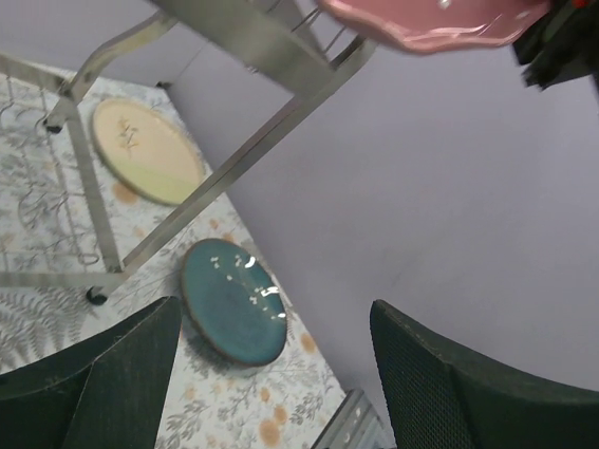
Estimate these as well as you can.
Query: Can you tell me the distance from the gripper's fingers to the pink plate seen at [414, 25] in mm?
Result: Approximately 171 mm.
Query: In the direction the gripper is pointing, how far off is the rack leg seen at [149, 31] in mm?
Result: Approximately 384 mm.
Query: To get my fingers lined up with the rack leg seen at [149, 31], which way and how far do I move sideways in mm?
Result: Left: 136 mm.
